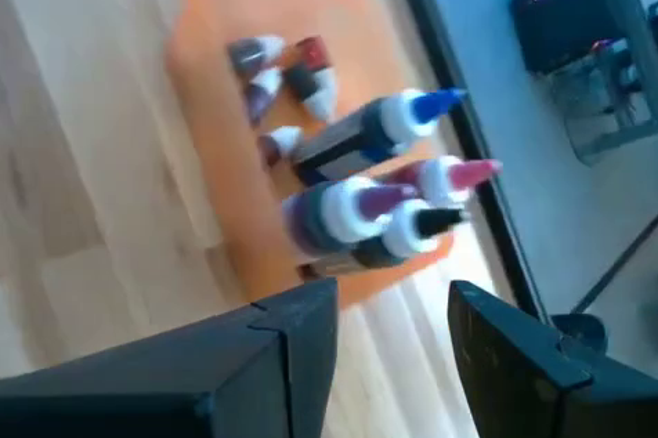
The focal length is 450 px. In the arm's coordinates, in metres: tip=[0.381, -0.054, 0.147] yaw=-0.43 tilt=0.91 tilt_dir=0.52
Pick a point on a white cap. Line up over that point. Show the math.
White cap: at (267, 80)
Spot straight below the gripper: (189, 340)
Error right in the picture ≈ 0.019 m
Error up in the picture ≈ 0.152 m
Picture right, in the arm's axes = (cos(yaw), sin(yaw)) = (cos(-0.43), sin(-0.43)) = (0.909, -0.417)
Picture up, in the arm's axes = (-sin(yaw), cos(yaw)) = (0.417, 0.909)
Move = error right × picture right + error up × picture up = 0.019 × (0.909, -0.417) + 0.152 × (0.417, 0.909) = (0.081, 0.130) m
Goal = tip + move = (0.381, -0.054) + (0.081, 0.130) = (0.462, 0.076) m
Length of the move = √(0.081² + 0.130²) = 0.153 m
Lined up to begin with (within 0.02 m)? 0.153 ≥ 0.02, so no
